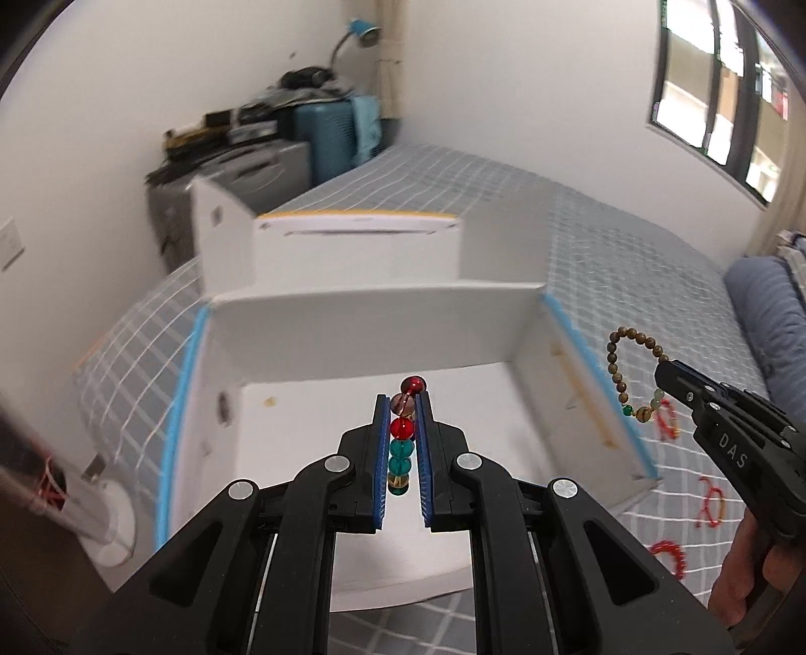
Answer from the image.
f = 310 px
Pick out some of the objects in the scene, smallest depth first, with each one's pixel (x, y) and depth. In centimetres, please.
- white cardboard box: [309, 318], 27.2 cm
- gray suitcase: [264, 177], 68.6 cm
- blue suitcase: [329, 128], 80.1 cm
- light blue towel: [366, 109], 89.1 cm

